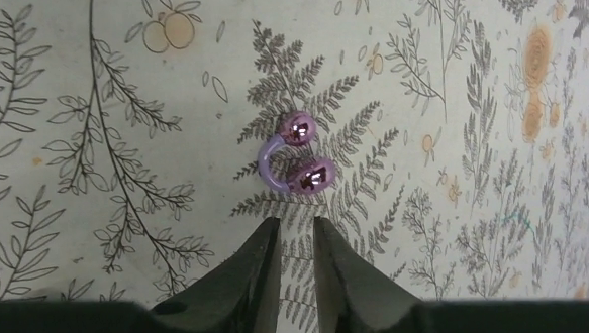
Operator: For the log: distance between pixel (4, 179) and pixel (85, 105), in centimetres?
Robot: Straight line: 2.7 centimetres.
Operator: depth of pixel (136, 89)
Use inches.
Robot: 4.9 inches or so.
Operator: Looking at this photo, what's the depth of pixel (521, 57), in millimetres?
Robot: I'd estimate 273 millimetres.
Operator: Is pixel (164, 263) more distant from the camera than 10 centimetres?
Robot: yes
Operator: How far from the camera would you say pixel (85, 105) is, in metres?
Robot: 0.117 metres from the camera.
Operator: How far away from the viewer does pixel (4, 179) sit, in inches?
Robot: Maybe 4.2 inches.
